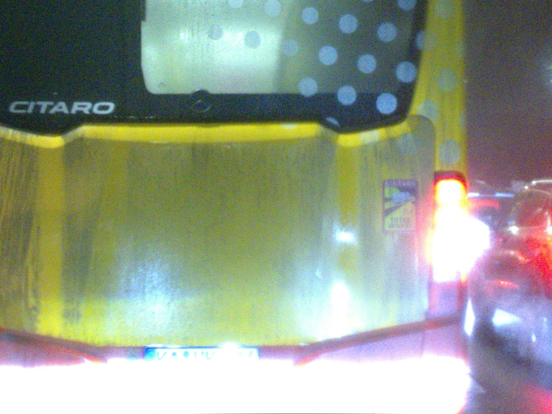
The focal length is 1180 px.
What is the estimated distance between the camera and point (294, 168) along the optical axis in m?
5.38

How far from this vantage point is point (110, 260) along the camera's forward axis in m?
5.35

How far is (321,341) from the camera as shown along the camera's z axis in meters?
5.38

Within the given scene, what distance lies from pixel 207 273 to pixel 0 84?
4.16 ft

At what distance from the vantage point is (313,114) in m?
5.35

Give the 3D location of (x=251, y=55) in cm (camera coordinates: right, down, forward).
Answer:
(-11, -68, 535)

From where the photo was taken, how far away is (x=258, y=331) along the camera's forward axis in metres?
5.36

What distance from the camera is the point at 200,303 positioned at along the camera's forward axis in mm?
5357

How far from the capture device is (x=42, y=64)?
5.30 m

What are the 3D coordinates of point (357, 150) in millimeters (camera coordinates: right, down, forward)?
(369, -256, 5360)

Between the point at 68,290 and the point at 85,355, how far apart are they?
308 millimetres

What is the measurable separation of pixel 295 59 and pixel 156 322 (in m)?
1.34

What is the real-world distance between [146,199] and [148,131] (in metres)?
0.31

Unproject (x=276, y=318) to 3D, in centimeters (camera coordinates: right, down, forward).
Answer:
(0, 50, 537)

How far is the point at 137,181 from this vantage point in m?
5.36

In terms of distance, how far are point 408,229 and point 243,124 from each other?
888 mm

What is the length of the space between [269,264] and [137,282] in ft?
1.99

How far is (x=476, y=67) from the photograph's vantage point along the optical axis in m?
5.47
